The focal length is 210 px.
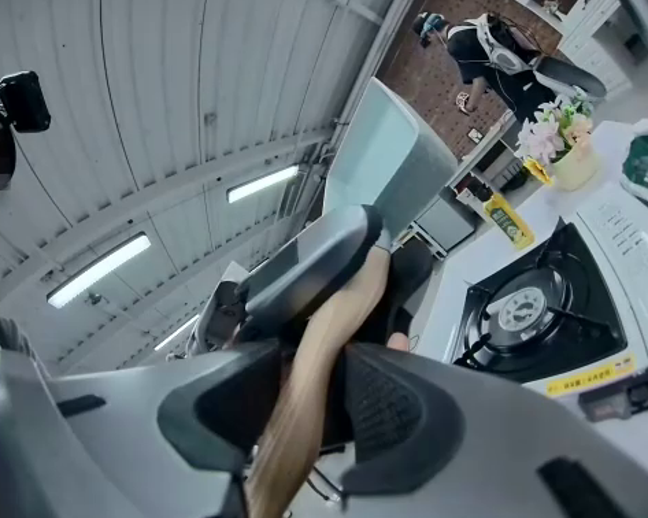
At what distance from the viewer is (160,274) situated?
2.863m

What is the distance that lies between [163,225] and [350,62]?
12.098 ft

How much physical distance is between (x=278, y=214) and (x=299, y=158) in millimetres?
1332

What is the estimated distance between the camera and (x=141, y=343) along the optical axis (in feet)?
11.679

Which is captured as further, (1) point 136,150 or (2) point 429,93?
(2) point 429,93

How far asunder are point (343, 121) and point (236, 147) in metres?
1.841

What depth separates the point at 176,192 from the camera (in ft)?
5.988

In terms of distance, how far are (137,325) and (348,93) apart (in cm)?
596.7

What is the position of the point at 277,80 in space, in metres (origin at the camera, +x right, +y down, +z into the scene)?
(-0.533, -2.115, 1.903)

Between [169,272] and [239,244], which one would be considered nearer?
[169,272]

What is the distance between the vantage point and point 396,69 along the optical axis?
7.574 feet

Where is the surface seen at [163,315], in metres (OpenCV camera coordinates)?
(-3.410, 1.283, 3.676)

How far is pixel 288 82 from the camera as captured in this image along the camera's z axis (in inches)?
80.70

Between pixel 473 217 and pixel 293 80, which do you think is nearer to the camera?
pixel 293 80

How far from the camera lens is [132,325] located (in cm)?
292.4

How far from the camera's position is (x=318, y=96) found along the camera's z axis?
2.647 meters

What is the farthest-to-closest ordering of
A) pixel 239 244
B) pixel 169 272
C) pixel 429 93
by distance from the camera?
1. pixel 239 244
2. pixel 169 272
3. pixel 429 93

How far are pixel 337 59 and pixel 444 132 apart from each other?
189.9 centimetres

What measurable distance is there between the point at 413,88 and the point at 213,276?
524.9 cm

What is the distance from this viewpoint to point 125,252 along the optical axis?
5.066 feet

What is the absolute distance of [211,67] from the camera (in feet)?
4.114

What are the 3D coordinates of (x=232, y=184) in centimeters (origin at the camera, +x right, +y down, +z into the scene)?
(-137.3, -111.0, 279.1)

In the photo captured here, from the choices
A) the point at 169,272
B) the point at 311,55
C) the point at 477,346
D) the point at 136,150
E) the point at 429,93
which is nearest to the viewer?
the point at 477,346
